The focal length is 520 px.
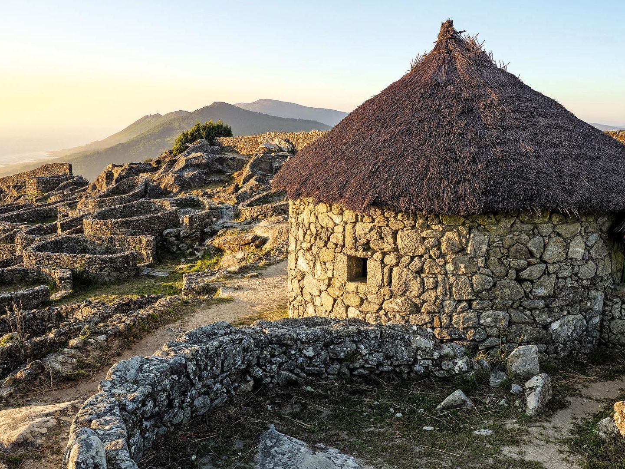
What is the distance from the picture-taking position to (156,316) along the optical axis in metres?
10.8

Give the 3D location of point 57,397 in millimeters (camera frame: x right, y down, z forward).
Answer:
(-3417, 2185, 7165)

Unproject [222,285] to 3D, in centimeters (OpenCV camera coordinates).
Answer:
(-233, 133, 1377)

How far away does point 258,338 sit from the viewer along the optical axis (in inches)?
245

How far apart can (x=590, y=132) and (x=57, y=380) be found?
930 centimetres

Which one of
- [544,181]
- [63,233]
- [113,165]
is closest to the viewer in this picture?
[544,181]

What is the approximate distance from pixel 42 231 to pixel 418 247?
19.0 m

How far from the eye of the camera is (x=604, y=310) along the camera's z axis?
8.38m

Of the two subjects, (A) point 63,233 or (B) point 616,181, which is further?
(A) point 63,233

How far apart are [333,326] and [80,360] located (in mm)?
4251

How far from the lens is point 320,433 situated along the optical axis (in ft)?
18.0

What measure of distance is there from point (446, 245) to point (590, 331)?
2.94 m

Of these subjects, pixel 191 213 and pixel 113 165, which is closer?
pixel 191 213

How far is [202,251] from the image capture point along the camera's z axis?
62.1 feet

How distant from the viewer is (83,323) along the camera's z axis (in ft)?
35.3

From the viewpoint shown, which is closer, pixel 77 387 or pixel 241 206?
pixel 77 387

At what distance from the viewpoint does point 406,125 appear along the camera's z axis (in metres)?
8.37

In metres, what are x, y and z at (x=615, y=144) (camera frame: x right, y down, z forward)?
(5.21, -1.54, 8.75)

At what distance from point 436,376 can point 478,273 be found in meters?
1.81

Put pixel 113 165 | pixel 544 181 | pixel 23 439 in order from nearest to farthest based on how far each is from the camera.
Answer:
1. pixel 23 439
2. pixel 544 181
3. pixel 113 165

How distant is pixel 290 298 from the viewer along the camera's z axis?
10156 mm

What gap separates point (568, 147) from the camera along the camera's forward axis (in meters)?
7.89

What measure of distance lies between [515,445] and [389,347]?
1.92 meters
